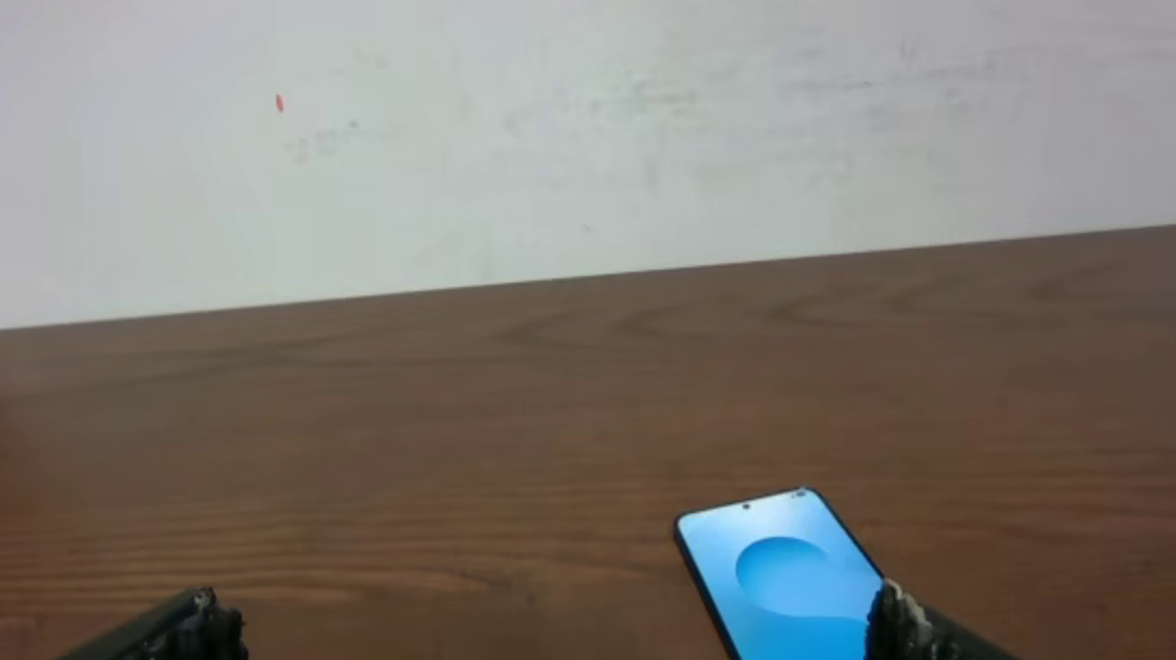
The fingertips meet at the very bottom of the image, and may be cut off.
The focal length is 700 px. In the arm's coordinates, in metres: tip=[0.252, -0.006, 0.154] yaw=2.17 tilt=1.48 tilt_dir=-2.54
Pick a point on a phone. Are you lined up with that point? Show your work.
Phone: pixel (784, 572)
Where the gripper would land if lowered vertically: below the image
Error right in the image ≈ 0.084 m
Error up in the image ≈ 0.153 m
Image right, in the arm's axes = (cos(yaw), sin(yaw)) = (cos(2.17), sin(2.17)) = (-0.564, 0.826)
Image up, in the arm's axes = (-sin(yaw), cos(yaw)) = (-0.826, -0.564)
Move = error right × image right + error up × image up = 0.084 × (-0.564, 0.826) + 0.153 × (-0.826, -0.564) = (-0.174, -0.017) m
Target = tip + move = (0.252, -0.006) + (-0.174, -0.017) = (0.078, -0.023) m
Distance to move = √((-0.174)² + (-0.017)²) = 0.175 m
Lined up (within 0.02 m)? 0.175 ≥ 0.02, so no
